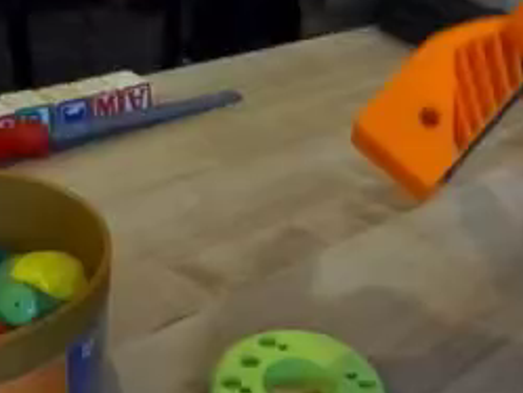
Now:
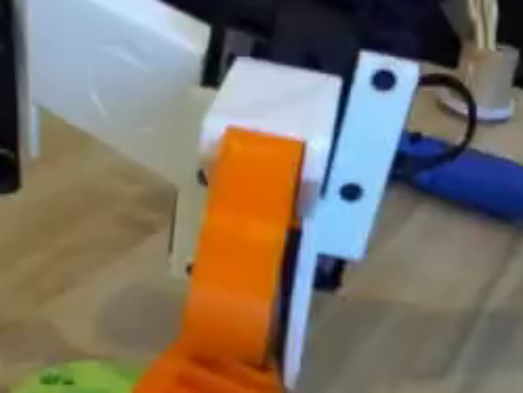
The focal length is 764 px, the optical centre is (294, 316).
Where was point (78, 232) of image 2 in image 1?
[309, 214]
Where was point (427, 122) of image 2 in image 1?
out of view
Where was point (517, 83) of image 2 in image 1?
out of view
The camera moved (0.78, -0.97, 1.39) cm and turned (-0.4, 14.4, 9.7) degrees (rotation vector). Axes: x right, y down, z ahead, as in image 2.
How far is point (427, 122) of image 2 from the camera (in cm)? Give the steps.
In image 1: out of view, so can't triangulate
Estimated depth ≈ 78.3 cm
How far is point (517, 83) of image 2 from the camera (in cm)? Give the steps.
In image 1: out of view, so can't triangulate
Estimated depth ≈ 180.9 cm
